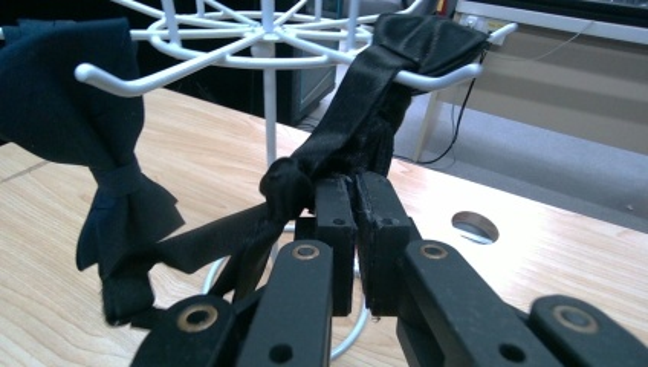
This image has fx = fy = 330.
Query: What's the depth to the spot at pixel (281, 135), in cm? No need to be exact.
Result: 47 centimetres, roughly.
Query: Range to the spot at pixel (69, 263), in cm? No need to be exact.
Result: Its depth is about 28 centimetres.
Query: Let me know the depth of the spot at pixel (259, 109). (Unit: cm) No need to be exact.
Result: Looks like 143 centimetres.
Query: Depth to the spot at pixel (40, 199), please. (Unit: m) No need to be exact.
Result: Roughly 0.34 metres from the viewpoint.
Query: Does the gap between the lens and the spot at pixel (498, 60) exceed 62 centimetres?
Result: Yes.
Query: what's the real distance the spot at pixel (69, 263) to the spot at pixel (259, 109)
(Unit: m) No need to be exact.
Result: Around 1.21 metres.
